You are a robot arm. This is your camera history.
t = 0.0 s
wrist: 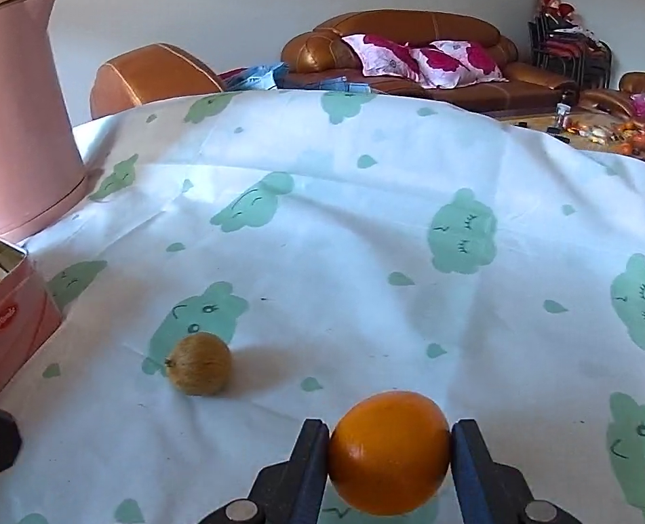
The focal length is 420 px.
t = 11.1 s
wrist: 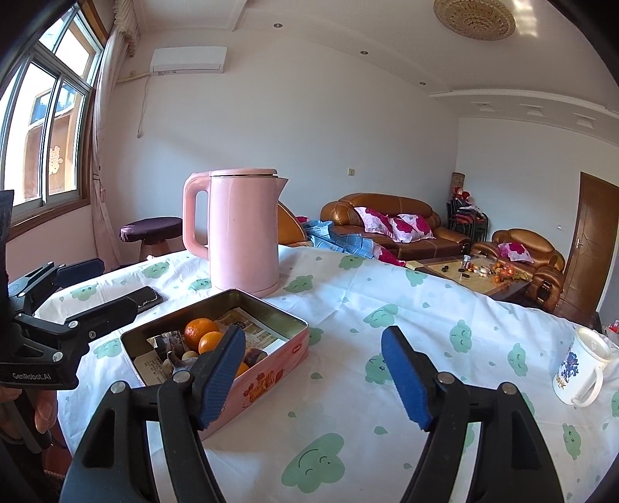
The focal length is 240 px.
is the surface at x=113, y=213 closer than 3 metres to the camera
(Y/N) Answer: Y
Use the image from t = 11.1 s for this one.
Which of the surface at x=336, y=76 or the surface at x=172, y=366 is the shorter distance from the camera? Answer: surface at x=172, y=366
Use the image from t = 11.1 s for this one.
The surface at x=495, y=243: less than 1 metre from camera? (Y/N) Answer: N
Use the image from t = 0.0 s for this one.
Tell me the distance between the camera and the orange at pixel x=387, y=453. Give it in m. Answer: 0.099
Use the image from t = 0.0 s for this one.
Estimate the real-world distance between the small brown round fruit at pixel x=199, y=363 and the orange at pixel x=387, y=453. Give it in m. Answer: 0.088
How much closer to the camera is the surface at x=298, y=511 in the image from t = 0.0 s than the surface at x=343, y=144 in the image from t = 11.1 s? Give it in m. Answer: 2.581
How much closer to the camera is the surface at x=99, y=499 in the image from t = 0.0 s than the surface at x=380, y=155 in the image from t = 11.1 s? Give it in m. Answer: 2.807
